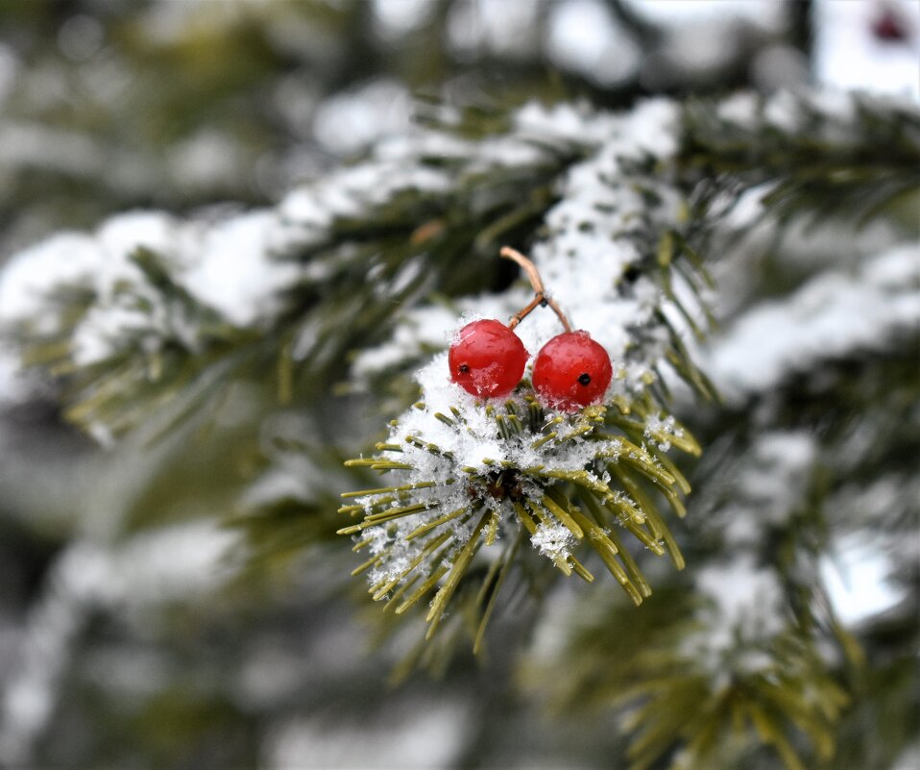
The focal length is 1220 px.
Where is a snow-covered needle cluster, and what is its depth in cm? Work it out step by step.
Location: (513, 490)
Opposite edges: (340, 510), (697, 450)
Apparent size = √((697 - 340)² + (510 - 450)²) = 362 px
True size ≈ 4.1 cm
Depth = focal length × true size / apparent size = 1220 × 4.1 / 362 = 13.8 cm
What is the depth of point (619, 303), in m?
0.161
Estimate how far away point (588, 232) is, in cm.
17.1
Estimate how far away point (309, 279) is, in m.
0.190
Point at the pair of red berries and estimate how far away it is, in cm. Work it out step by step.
Location: (507, 361)
Opposite edges: (447, 354), (609, 377)
Apparent size = √((609 - 447)² + (377 - 354)²) = 164 px
True size ≈ 1.9 cm
Depth = focal length × true size / apparent size = 1220 × 1.9 / 164 = 14.1 cm
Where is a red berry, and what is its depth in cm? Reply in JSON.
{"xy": [571, 371], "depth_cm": 13.8}
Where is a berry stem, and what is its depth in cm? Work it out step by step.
Location: (537, 289)
Opposite edges: (509, 246), (567, 332)
Apparent size = √((567 - 509)² + (332 - 246)²) = 104 px
True size ≈ 1.3 cm
Depth = focal length × true size / apparent size = 1220 × 1.3 / 104 = 15.2 cm
